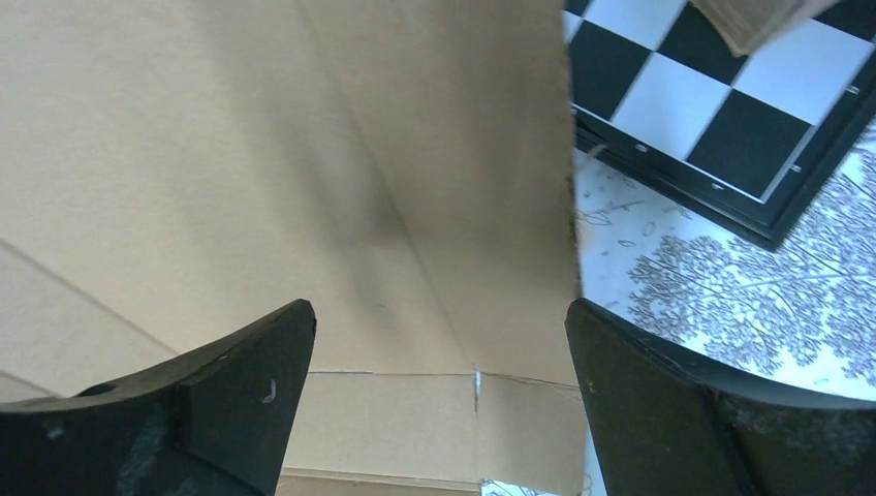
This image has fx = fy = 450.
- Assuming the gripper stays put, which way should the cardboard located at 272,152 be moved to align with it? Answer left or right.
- right
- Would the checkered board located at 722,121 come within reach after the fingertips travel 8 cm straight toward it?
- no
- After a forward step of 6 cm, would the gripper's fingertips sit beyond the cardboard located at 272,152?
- yes
